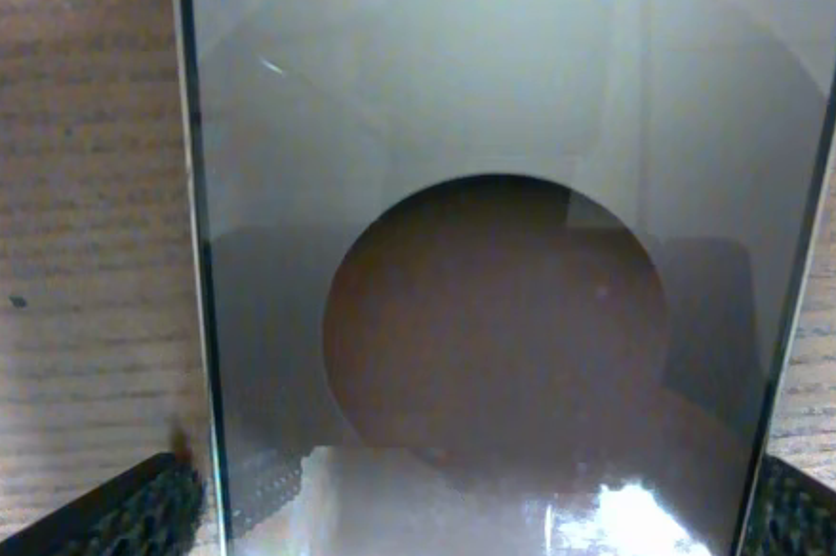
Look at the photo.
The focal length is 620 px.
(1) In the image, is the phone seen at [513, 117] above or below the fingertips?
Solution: In the image, the phone seen at [513, 117] is above the fingertips.
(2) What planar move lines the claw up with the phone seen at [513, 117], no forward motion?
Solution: Move 0.007 m right and 0.055 m up to align with the phone.
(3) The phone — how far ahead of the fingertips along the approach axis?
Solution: About 0.010 m, forward only.
